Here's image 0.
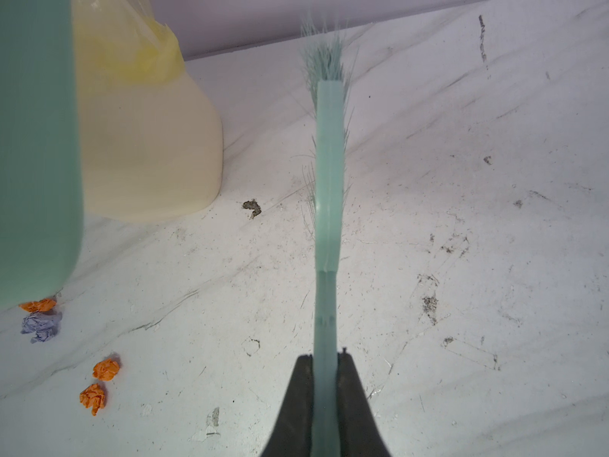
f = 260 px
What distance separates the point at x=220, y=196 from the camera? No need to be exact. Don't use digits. Thirty-nine centimetres
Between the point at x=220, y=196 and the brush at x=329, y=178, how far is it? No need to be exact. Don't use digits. Thirty-three centimetres
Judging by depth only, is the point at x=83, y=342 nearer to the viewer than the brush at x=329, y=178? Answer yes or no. No
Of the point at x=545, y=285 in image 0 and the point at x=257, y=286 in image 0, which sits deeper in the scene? The point at x=257, y=286 in image 0
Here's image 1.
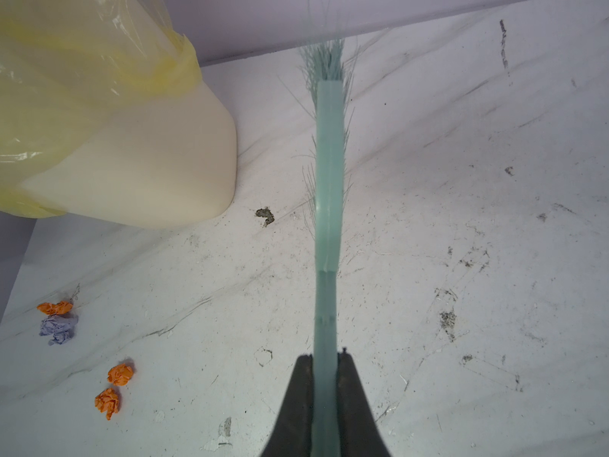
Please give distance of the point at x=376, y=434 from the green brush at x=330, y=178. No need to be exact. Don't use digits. Seven centimetres
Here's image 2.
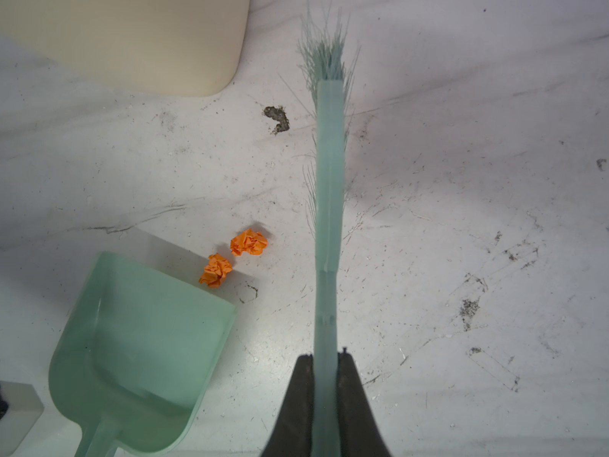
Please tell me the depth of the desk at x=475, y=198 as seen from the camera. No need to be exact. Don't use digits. Twenty-three centimetres
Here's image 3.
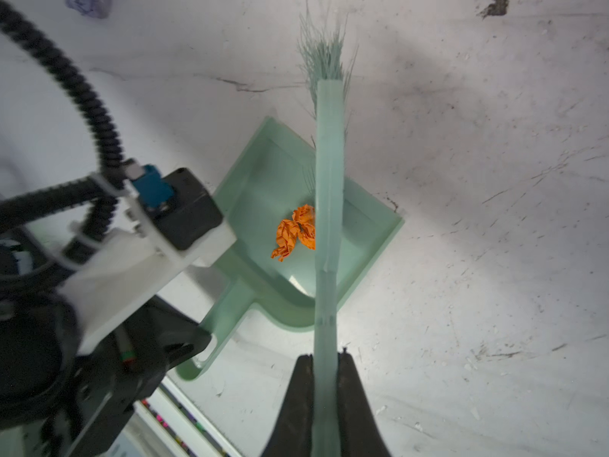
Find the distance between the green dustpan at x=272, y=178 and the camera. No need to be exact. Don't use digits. Twenty-four centimetres
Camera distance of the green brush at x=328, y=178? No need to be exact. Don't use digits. Nine centimetres
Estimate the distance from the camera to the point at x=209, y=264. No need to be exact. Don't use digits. Sixteen centimetres
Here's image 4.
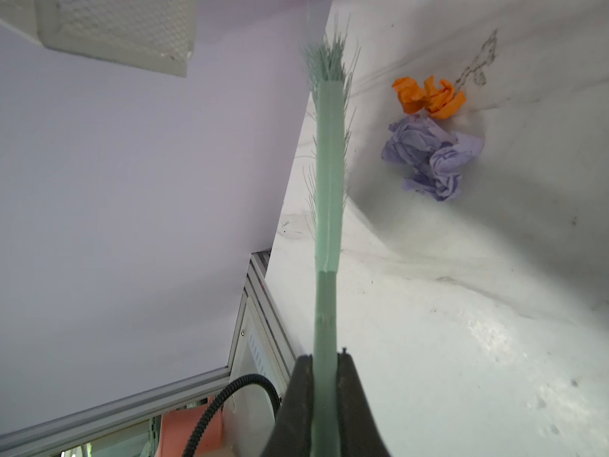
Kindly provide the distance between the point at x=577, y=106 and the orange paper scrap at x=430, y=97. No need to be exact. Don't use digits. Six centimetres
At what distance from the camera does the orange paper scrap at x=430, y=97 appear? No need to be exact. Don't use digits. Fourteen centimetres
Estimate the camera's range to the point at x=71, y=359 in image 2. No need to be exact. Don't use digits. Twenty-six centimetres
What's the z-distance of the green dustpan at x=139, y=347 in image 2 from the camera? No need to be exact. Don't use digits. Twenty-seven centimetres
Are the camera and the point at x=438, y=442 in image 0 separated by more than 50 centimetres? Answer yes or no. No
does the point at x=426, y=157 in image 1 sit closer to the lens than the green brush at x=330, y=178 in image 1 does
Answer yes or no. No
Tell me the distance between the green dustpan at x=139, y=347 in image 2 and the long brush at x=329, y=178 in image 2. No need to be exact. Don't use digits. Twenty-eight centimetres
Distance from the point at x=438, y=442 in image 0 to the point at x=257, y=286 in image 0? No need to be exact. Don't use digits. Twenty-four centimetres
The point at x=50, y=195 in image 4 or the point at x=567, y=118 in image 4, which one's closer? The point at x=567, y=118 in image 4
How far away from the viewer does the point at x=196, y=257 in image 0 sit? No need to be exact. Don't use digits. Thirty-eight centimetres
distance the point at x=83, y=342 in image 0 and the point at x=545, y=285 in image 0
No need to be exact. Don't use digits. Sixty centimetres
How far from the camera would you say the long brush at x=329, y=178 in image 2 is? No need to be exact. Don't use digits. Nine centimetres
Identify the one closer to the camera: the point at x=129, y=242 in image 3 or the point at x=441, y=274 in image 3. The point at x=129, y=242 in image 3
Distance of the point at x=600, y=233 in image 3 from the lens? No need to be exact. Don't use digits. Seventeen centimetres
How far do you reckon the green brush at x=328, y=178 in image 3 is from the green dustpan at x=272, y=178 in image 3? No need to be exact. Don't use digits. Sixteen centimetres
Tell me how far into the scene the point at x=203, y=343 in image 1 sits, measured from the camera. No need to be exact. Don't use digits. Thirty-six centimetres
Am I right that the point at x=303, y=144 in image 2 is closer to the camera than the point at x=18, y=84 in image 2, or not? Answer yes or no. Yes
